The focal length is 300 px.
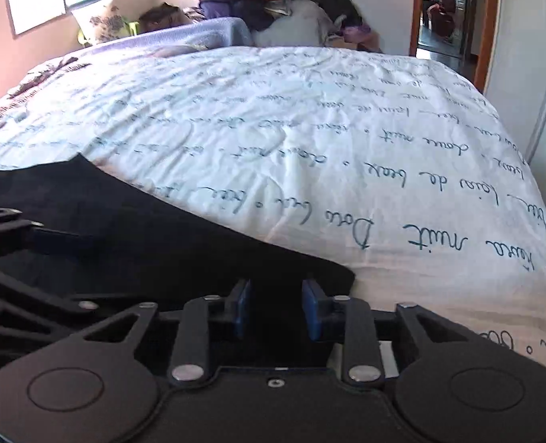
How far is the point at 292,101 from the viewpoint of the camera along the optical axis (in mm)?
362

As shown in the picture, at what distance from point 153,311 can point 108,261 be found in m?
0.14

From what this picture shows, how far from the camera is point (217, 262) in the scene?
18.0 centimetres

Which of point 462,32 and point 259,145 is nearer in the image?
point 259,145

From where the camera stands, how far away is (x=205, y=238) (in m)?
0.20

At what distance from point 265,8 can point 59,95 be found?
5.589ft

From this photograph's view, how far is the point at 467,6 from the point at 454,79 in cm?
399.5

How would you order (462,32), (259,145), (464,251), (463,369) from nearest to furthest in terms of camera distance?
(463,369)
(464,251)
(259,145)
(462,32)

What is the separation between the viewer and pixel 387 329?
8.4cm

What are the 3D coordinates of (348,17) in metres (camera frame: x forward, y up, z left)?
(1.879, 1.591, -0.582)

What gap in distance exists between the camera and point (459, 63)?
2.80m

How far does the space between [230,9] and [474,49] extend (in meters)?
3.24

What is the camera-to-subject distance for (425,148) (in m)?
0.26

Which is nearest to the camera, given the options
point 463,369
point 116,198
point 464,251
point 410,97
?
point 463,369

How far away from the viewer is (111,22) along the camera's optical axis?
1.91 metres

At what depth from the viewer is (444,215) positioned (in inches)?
7.51

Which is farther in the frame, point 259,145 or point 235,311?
point 259,145

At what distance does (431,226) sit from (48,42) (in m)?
2.96

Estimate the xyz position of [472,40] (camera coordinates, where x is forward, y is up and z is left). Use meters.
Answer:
(2.725, 2.384, -2.621)

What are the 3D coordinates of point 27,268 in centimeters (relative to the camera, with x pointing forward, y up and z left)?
(19.0, -4.1, 21.0)

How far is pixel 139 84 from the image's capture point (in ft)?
1.73

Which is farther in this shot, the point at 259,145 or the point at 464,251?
the point at 259,145

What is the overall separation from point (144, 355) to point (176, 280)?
11.0 centimetres
